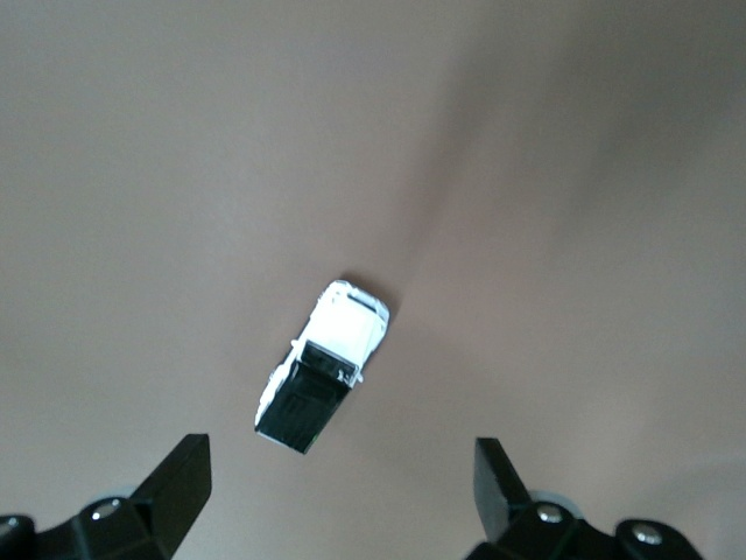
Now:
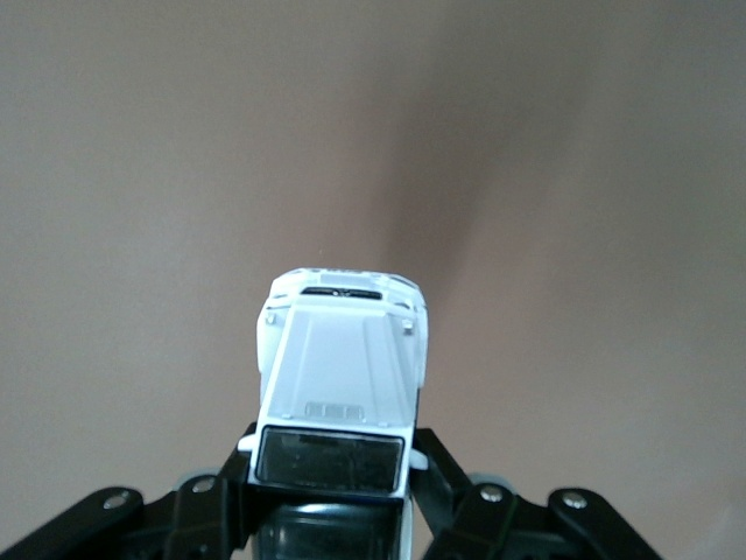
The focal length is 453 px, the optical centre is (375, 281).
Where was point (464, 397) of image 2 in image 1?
[503, 184]
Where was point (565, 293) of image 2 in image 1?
[663, 49]
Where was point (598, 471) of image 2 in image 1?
[665, 316]
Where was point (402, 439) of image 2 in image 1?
moved
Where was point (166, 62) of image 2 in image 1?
out of view
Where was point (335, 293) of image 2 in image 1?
moved
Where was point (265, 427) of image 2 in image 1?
moved
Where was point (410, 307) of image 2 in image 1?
moved
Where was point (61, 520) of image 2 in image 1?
on the gripper
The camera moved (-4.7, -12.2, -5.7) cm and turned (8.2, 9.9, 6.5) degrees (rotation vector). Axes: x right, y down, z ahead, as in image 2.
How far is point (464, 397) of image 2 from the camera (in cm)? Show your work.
In image 1: (503, 184)
Lens distortion: small
With the camera's turn undone = (503, 184) rotated by (-8.2, -9.9, -6.5) degrees = (412, 243)
Shift in y = 243 - 397 = -154 px
Pixels from centre = 243 - 281 = -38 px
Depth = (focal length × move down - pixels from centre × move ahead) / shift = (453 × (-12.2) - (-38) × (-5.7)) / (-154) = (-5526.6 - 216.6) / (-154) = -5743.2 / (-154) = 37.3 cm
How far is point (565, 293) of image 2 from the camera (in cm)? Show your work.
In image 1: (663, 49)
Lens distortion: small
With the camera's turn undone = (663, 49) rotated by (-8.2, -9.9, -6.5) degrees = (530, 118)
Shift in y = 118 - 293 = -175 px
Pixels from centre = 118 - 281 = -163 px
Depth = (focal length × move down - pixels from centre × move ahead) / shift = (453 × (-12.2) - (-163) × (-5.7)) / (-175) = (-5526.6 - 929.1) / (-175) = -6455.7 / (-175) = 36.9 cm
